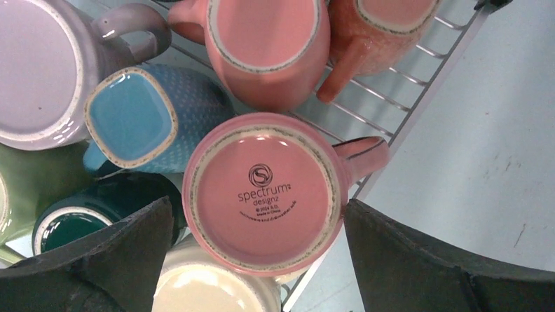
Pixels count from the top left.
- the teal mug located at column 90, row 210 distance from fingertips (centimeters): 11.8
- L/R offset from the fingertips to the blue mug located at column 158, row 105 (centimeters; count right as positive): -5.3
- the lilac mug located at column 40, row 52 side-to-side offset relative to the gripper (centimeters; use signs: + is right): -13.4
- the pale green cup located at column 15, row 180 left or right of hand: left
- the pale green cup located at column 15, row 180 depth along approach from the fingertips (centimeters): 3.9
